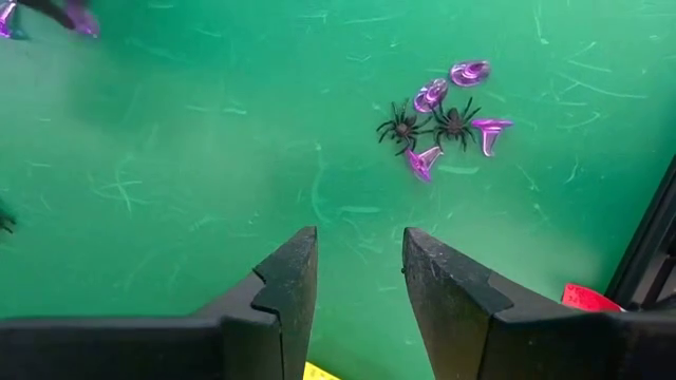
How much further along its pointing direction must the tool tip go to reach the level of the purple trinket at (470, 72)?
123 mm in the pointing direction.
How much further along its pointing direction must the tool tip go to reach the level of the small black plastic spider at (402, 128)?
115 mm in the pointing direction.
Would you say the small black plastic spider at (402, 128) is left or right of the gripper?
From what I can see, right.
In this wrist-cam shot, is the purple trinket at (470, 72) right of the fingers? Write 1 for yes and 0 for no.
1
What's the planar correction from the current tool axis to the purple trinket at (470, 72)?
It's 71 mm right and 49 mm up in the gripper's frame.
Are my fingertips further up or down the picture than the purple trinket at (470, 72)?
The fingertips are further down in the picture.
